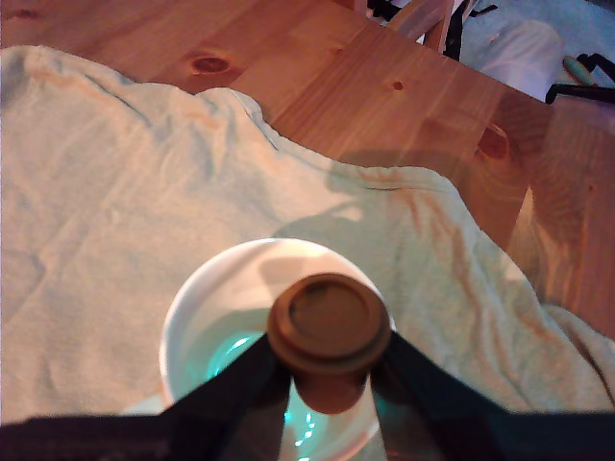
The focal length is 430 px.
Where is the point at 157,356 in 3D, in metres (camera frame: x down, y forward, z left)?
(0.060, 0.212, 0.075)

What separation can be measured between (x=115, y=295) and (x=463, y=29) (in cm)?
208.9

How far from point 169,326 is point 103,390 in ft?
0.269

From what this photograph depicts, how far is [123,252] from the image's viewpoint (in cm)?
23.6

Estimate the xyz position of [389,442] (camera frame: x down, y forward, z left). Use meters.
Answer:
(0.048, 0.101, -0.018)

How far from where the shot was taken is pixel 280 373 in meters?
0.104

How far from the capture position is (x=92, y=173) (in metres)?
0.258

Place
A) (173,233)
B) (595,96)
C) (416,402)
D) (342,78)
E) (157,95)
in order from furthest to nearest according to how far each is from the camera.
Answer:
(595,96) → (342,78) → (157,95) → (173,233) → (416,402)

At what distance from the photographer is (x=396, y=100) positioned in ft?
1.161

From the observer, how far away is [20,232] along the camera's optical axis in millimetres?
231

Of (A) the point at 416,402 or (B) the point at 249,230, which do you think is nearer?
(A) the point at 416,402

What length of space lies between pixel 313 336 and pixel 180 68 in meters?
0.292

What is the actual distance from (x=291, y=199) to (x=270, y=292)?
10.2 centimetres

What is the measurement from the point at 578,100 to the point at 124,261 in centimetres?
192.5

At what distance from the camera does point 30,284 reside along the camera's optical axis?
0.218 m

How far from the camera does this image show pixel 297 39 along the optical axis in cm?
37.4

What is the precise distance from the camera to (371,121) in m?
0.334

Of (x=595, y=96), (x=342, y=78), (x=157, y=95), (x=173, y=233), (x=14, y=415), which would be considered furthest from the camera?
(x=595, y=96)

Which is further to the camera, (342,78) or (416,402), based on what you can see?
(342,78)

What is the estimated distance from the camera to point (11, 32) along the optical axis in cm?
31.6

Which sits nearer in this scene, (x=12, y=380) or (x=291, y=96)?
(x=12, y=380)

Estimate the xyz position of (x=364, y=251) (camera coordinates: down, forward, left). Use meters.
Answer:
(0.010, 0.259, -0.033)

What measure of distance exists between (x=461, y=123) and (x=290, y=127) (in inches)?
5.62
